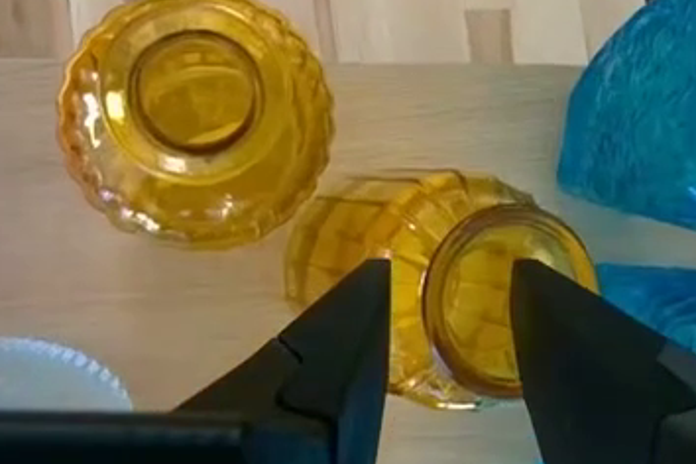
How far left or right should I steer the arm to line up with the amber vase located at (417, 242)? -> Left by 0.7 cm.
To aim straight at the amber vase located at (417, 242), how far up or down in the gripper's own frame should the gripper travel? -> Up by 0.4 cm.
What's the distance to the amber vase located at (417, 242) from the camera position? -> 11.7 cm.
